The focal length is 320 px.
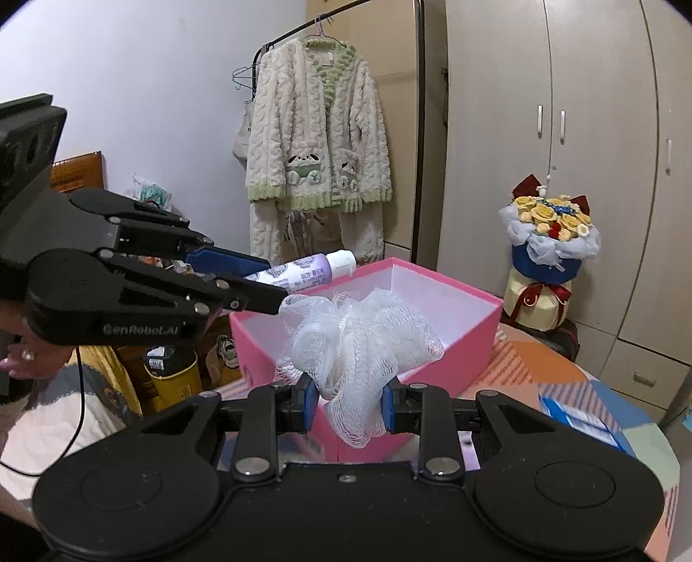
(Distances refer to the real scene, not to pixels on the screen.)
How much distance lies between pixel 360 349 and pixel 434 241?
4.076 feet

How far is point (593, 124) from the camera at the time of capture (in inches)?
23.88

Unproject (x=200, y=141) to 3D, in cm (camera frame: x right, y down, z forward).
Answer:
(-67.5, -73.9, 125.7)

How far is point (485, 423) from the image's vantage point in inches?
3.09

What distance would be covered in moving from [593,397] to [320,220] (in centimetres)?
135.0

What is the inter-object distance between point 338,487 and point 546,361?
0.53 m

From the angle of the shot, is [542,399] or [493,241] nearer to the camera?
[542,399]

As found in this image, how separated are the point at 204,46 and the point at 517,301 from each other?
5.403 ft

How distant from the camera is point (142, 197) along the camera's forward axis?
3.615ft

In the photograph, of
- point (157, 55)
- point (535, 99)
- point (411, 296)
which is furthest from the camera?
point (157, 55)

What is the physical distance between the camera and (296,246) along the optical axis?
5.401ft

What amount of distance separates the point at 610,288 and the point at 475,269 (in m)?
0.47

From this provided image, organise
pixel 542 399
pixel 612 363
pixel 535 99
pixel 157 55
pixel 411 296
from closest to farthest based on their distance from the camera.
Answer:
pixel 542 399 < pixel 411 296 < pixel 535 99 < pixel 612 363 < pixel 157 55

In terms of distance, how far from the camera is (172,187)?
1.27 m

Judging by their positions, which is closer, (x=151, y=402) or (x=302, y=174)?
(x=302, y=174)

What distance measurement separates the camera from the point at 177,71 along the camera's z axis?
40.53 inches

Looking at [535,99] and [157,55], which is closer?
[535,99]

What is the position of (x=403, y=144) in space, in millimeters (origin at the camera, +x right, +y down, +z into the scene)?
(225, -614, 1149)

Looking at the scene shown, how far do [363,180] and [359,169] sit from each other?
0.05 metres

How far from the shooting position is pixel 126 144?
1.04m

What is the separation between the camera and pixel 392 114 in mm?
1122

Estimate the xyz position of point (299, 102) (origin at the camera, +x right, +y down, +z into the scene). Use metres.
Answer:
(-0.154, -0.648, 0.906)

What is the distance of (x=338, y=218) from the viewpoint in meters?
1.31
